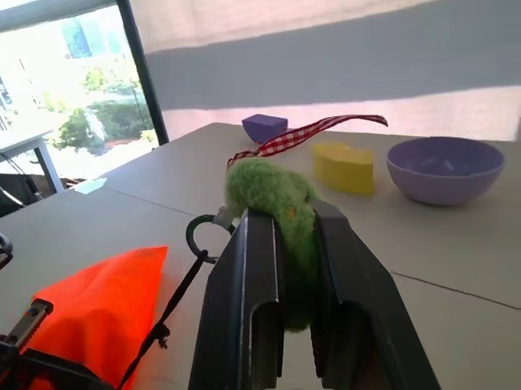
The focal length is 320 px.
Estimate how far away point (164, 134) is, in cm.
139.6
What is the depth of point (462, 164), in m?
0.449
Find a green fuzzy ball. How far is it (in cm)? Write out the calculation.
Pixel: (272, 190)
Edges: (249, 158), (314, 288)
Size in the image = √((314 − 249)² + (288 − 158)²) = 145 px
Physical size ≈ 3.7 cm
Distance from the camera = focal length × physical size / size in the image = 320 × 3.7 / 145 = 8.2 cm
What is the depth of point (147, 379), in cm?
26.1
